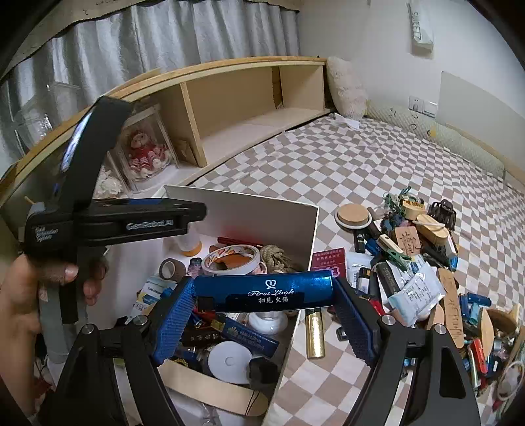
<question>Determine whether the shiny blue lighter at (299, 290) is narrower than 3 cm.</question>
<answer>Yes.</answer>
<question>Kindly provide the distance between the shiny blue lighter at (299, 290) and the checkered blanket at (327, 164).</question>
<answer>The Euclidean distance from the shiny blue lighter at (299, 290) to the checkered blanket at (327, 164) measures 52.6 cm.</answer>
